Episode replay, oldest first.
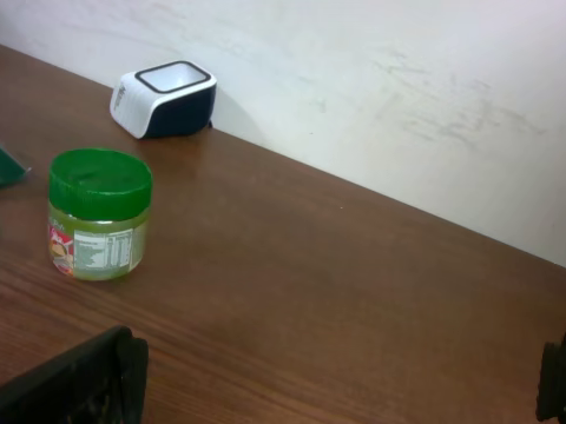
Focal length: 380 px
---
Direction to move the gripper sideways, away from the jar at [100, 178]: right.
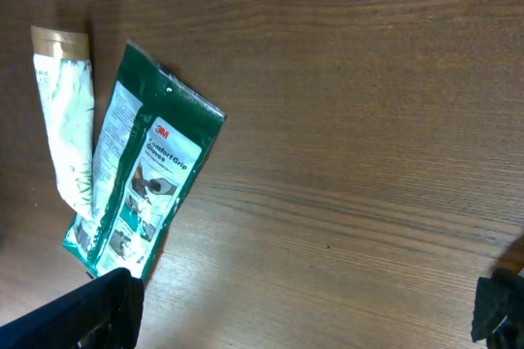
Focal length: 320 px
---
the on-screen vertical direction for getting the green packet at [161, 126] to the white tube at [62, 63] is up
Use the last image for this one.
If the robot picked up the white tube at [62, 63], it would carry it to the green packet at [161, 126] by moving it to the right in the frame.
